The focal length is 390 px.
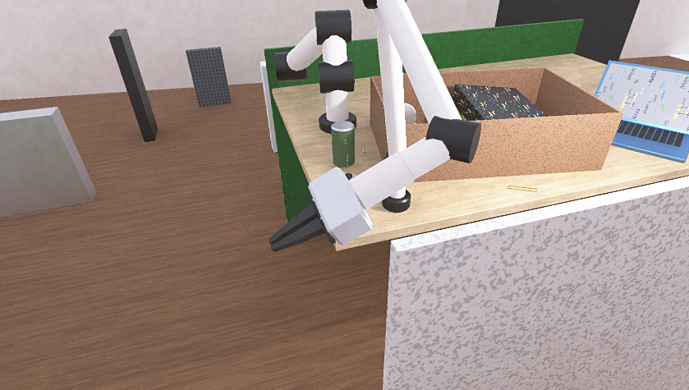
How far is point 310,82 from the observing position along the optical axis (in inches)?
69.76

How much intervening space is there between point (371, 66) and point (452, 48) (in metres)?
0.41

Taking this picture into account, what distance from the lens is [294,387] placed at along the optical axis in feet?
4.65

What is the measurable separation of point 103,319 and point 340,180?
5.399ft

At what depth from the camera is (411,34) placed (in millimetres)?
571

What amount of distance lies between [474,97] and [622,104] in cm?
57.5

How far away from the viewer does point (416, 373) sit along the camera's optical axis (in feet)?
2.01

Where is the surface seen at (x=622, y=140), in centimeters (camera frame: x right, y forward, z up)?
(86.6, 122.5, 16.9)

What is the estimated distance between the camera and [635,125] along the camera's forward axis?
131.5cm

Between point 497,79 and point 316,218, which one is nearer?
point 316,218

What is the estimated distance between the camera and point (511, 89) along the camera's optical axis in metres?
1.30

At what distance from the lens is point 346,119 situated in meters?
1.35

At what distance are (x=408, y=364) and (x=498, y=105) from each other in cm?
86.6

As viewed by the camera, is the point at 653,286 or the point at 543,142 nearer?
the point at 653,286

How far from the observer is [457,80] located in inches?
52.56

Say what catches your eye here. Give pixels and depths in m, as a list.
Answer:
- laptop (650,108): 1.311 m
- can (343,144): 1.103 m

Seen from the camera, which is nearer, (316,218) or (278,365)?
(316,218)

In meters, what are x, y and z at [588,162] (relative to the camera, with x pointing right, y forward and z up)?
(0.674, 1.087, 0.091)
